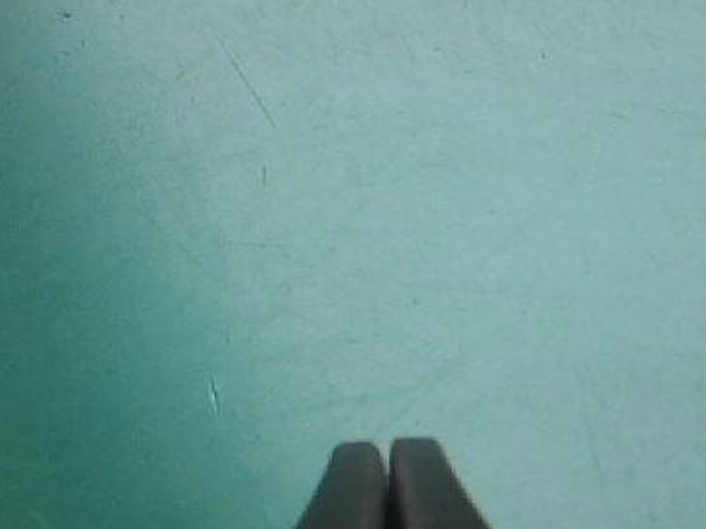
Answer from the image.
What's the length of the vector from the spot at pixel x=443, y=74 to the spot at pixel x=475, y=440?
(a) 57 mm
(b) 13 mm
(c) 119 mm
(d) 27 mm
(c)
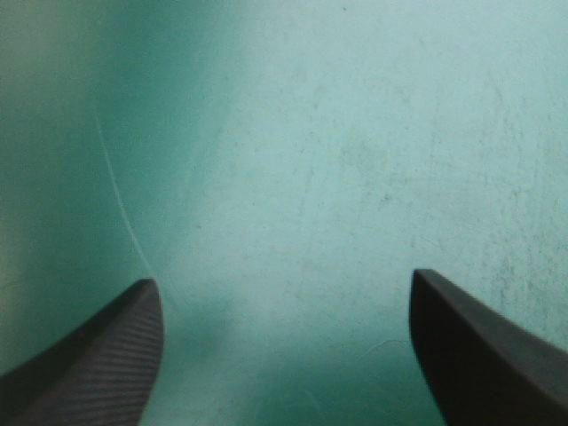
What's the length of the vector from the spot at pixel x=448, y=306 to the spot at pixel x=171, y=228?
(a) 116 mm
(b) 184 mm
(b)
